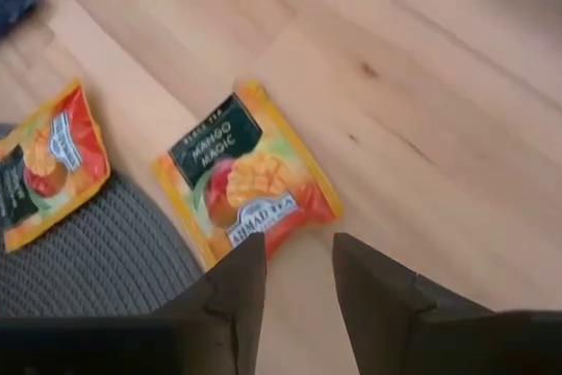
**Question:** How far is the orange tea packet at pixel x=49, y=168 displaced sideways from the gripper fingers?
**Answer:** left: 0.125 m

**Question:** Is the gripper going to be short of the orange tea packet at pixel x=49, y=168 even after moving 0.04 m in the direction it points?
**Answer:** yes

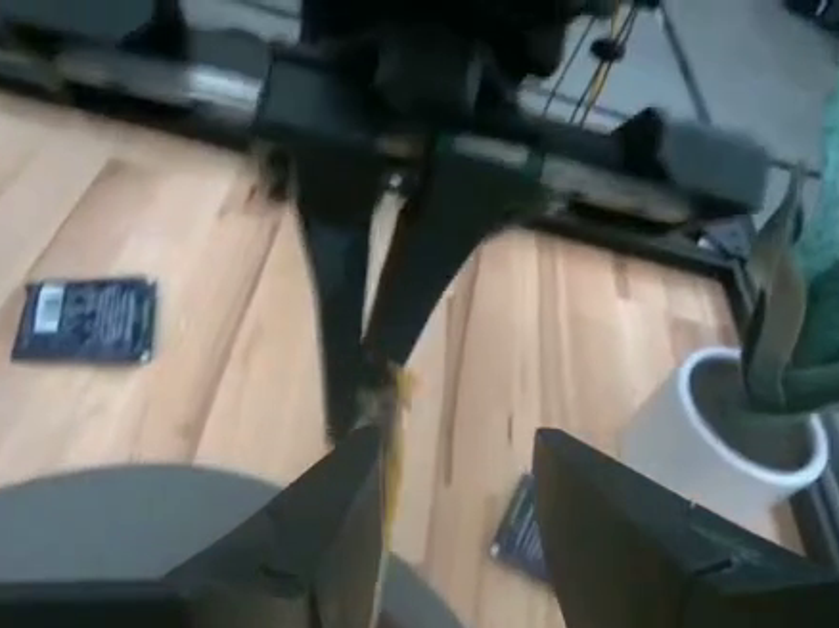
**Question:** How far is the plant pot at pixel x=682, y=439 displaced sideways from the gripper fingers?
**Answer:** right: 0.147 m

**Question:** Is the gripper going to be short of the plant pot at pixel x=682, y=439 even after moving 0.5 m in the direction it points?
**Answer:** no

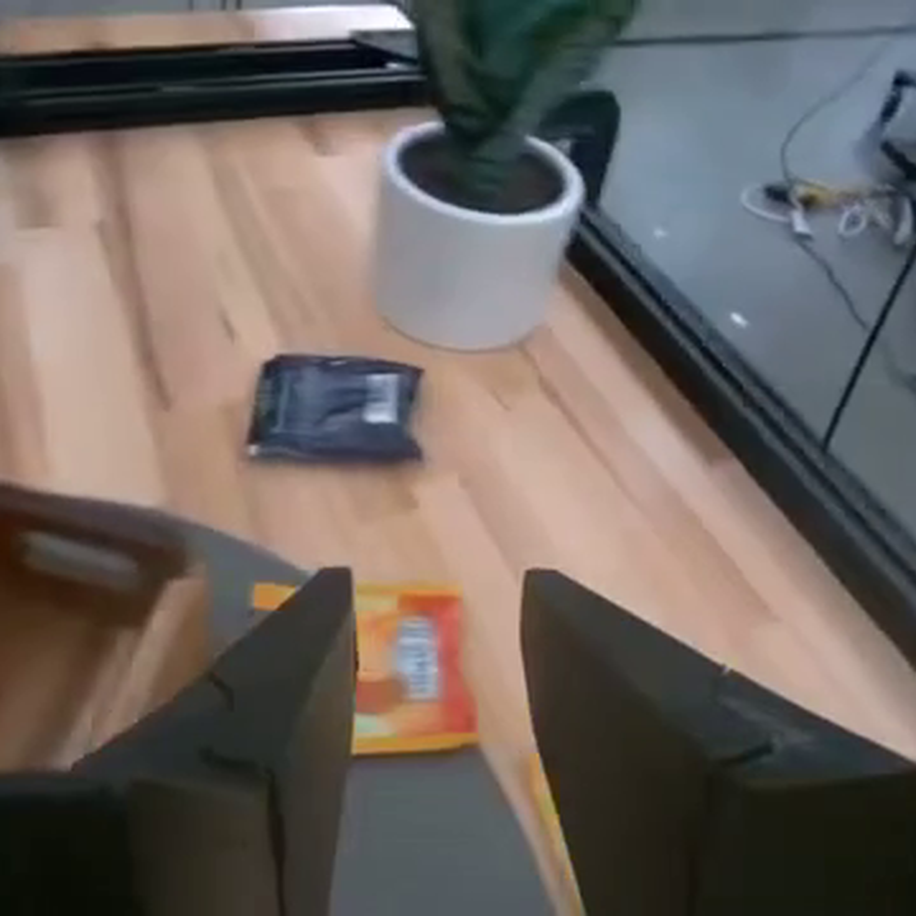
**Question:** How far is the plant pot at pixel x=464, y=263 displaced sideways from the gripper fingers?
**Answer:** right: 0.031 m

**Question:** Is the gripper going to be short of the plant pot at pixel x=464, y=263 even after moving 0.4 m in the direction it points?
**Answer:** no

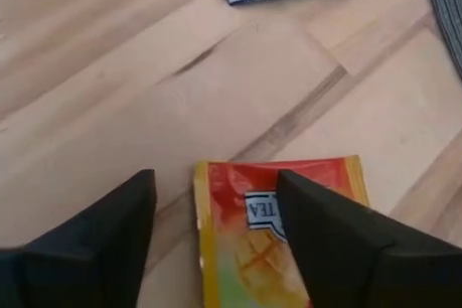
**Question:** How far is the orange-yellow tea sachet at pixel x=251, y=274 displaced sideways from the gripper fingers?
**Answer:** right: 0.009 m

